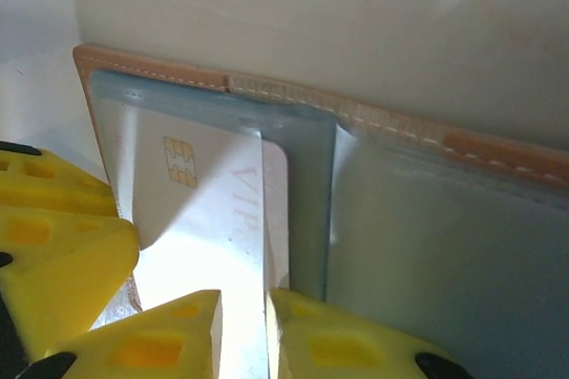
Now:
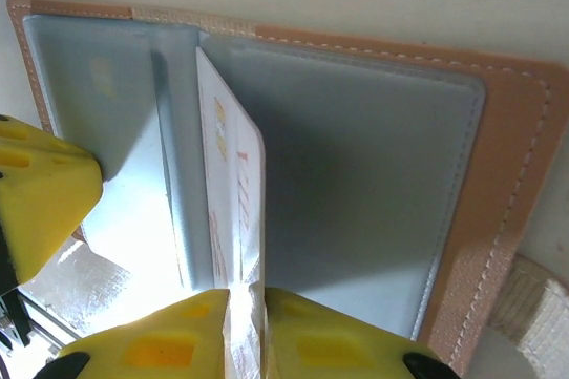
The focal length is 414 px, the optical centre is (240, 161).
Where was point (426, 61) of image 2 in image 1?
out of view
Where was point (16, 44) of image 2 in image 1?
[68, 91]
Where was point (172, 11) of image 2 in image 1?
[292, 87]
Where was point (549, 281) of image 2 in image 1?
out of view
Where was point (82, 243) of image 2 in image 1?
[136, 306]
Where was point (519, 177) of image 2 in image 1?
out of view
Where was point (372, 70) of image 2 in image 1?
out of view
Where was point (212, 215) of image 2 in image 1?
hidden
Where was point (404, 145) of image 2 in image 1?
out of view
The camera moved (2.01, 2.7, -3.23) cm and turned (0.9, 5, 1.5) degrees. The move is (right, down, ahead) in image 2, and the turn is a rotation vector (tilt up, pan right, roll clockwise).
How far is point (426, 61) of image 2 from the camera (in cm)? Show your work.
Same point in image 1: out of view, so can't triangulate
Depth ≈ 7.6 cm
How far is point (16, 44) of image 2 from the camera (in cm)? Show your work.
Same point in image 1: (68, 91)
Lens distortion: small
Corrected for the turn = (68, 91) rotated by (-0.9, -5, -1.5) degrees = (23, 100)
Disparity in y = 100 - 44 = 56 px
Pixels from centre = 100 - 161 = -61 px
Depth = (focal length * move down - pixels from centre * move ahead) / disparity = (414 * 2.7 - (-61) * (-3.23)) / 56 = (1117.8 - 197.03) / 56 = 920.77 / 56 = 16.4 cm
